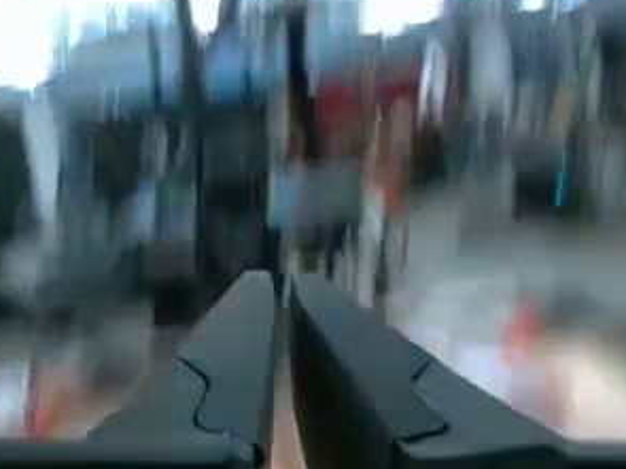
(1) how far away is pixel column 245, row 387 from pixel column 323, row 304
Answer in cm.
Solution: 2.5 cm
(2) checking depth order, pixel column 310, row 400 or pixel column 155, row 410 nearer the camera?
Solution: pixel column 155, row 410
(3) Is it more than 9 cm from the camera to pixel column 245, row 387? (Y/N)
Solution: N
